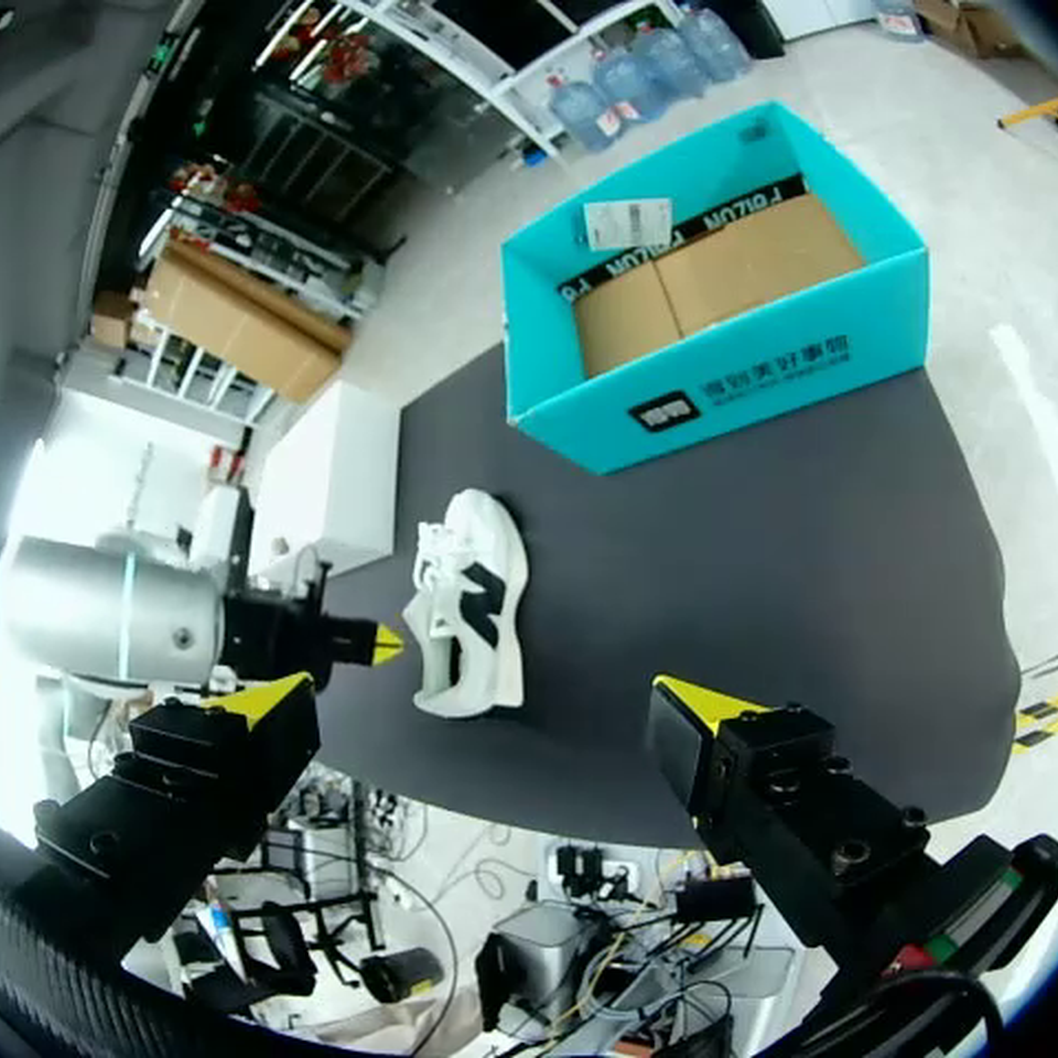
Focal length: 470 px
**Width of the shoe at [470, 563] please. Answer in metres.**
0.125 m

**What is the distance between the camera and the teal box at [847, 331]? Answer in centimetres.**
26.3 cm

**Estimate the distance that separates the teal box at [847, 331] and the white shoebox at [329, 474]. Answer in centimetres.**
72.0 cm

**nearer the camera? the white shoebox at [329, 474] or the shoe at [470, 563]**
the shoe

